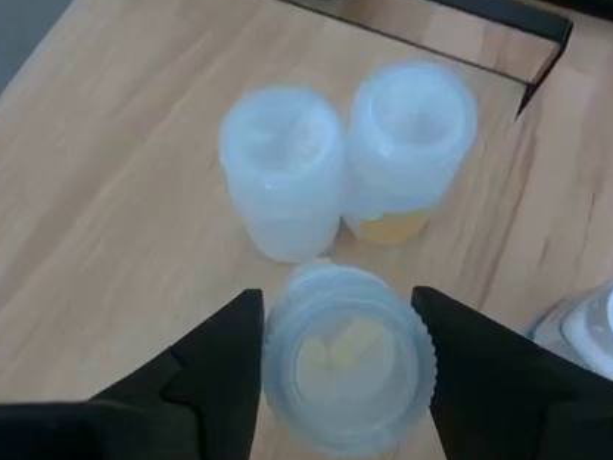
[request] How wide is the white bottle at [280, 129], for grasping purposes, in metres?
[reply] about 0.029 metres
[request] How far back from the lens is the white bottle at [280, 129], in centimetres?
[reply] about 11.5 centimetres
